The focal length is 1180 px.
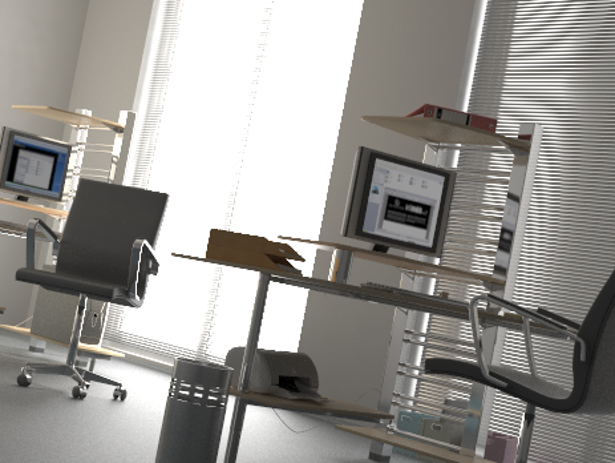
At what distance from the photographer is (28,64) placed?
8.64 m

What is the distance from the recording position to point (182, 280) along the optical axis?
7820 millimetres

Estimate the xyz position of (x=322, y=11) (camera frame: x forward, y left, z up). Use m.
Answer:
(7.37, -0.09, 1.36)

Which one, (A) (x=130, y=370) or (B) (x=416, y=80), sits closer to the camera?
(B) (x=416, y=80)

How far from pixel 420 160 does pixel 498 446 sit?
1711mm

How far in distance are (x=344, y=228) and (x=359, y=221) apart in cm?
7

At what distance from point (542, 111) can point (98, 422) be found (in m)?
2.88

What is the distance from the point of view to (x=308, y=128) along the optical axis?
7282 mm

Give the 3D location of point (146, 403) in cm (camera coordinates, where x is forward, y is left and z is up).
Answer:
(574, 79, -85)

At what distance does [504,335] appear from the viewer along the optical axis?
16.8 feet

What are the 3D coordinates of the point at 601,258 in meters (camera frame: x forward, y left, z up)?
(5.86, -1.39, -0.13)

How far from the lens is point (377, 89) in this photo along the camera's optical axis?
6886 mm

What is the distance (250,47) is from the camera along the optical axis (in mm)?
7950

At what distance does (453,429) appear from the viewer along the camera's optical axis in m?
5.75

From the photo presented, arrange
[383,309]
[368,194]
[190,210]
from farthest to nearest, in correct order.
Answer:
[190,210]
[383,309]
[368,194]

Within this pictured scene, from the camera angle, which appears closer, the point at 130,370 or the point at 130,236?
the point at 130,236

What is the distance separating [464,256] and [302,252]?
115 centimetres

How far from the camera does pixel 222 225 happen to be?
7.80 metres

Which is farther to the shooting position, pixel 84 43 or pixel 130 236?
pixel 84 43

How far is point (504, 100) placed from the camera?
251 inches

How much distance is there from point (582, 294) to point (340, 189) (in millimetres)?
1631

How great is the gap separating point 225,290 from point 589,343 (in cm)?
393

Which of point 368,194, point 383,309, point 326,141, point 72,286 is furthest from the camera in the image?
point 326,141
